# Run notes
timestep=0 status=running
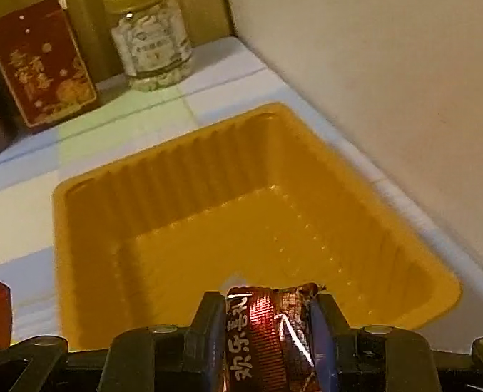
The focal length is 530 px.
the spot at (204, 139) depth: 44.8 centimetres
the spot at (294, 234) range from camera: 41.7 centimetres
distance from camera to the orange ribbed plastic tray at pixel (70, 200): 42.6 centimetres
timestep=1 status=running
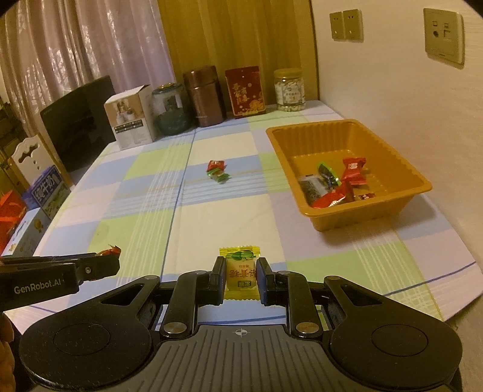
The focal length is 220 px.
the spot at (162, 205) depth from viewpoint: 42.0 centimetres
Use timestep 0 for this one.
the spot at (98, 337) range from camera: 31.9 centimetres
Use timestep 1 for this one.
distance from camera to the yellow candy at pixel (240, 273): 13.0 centimetres
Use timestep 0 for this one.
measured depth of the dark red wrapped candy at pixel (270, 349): 12.7 centimetres
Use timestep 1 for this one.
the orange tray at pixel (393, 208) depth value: 27.6 centimetres
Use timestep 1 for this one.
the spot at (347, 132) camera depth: 43.7 centimetres
